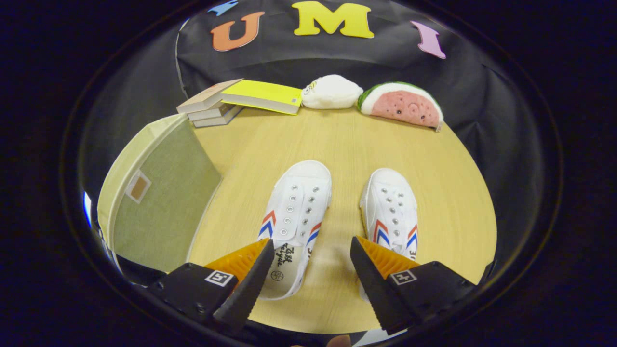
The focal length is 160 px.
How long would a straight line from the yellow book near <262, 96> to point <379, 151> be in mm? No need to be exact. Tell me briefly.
Looks like 387 mm.
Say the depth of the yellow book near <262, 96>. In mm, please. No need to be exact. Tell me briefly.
Estimated at 405 mm.
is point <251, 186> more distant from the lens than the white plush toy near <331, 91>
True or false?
false
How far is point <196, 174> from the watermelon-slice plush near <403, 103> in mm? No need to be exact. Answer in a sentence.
My estimate is 549 mm.
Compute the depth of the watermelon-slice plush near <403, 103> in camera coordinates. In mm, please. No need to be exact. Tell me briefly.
Around 359 mm.
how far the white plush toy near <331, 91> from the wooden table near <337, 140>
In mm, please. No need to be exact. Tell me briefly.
Approximately 190 mm.
